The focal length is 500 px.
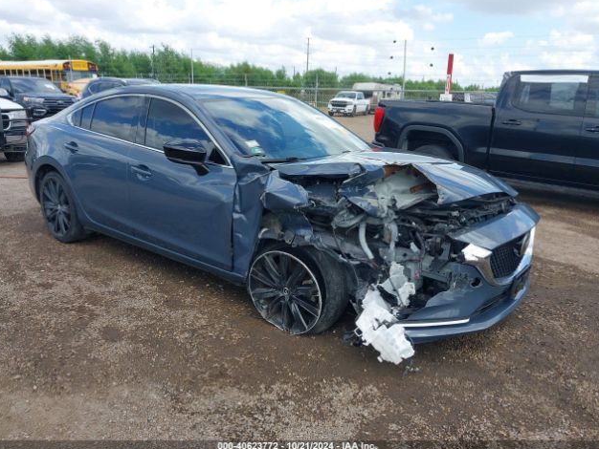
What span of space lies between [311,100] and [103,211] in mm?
28099

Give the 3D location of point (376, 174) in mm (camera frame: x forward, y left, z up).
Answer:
(3231, -499, 326)

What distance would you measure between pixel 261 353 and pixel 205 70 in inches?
2070

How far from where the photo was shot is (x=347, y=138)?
15.2 feet

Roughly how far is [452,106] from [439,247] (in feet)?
16.0

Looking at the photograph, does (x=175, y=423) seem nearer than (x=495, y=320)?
Yes

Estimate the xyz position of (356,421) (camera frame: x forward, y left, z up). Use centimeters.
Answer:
(265, -30, -105)

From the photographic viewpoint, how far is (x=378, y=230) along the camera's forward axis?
318 centimetres

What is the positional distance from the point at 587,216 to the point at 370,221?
5192mm

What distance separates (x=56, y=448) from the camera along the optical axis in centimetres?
242

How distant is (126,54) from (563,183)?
61.5 m

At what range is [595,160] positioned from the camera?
21.5 ft

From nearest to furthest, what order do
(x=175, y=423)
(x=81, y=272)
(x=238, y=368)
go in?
(x=175, y=423), (x=238, y=368), (x=81, y=272)

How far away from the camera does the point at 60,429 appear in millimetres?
2553

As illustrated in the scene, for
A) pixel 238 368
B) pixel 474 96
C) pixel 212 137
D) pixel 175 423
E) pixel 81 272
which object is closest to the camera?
pixel 175 423

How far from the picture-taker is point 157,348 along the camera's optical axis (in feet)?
10.8

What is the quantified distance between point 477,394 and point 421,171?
1394mm

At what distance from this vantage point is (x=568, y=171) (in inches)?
266

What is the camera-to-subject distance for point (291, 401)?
2811 mm

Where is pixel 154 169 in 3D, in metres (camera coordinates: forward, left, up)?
(3.99, 1.16, 0.44)

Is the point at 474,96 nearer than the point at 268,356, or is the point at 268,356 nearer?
the point at 268,356

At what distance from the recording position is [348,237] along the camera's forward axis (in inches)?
127

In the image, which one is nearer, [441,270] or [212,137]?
[441,270]
